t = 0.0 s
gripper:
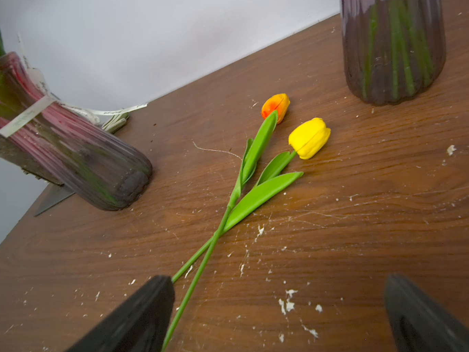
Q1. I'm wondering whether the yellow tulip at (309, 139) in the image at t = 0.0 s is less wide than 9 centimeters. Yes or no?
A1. yes

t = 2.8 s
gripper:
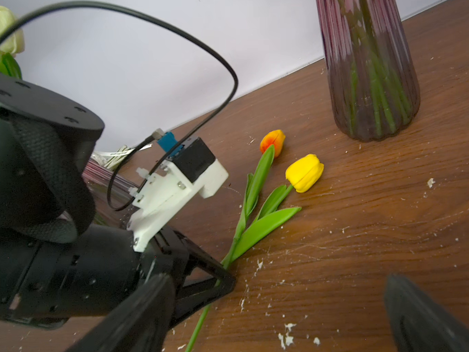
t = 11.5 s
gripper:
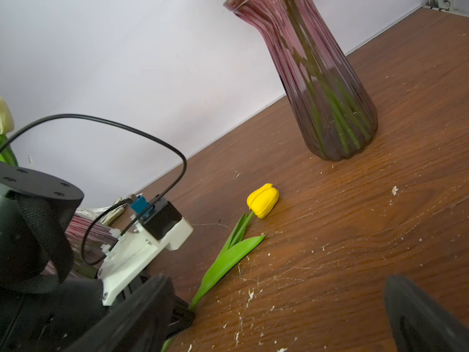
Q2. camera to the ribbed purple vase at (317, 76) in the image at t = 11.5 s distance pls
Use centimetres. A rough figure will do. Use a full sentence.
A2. The depth of the ribbed purple vase at (317, 76) in the image at t = 11.5 s is 25 centimeters.

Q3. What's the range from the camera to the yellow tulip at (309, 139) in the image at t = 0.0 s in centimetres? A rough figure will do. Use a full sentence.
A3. The range from the camera to the yellow tulip at (309, 139) in the image at t = 0.0 s is 25 centimeters.

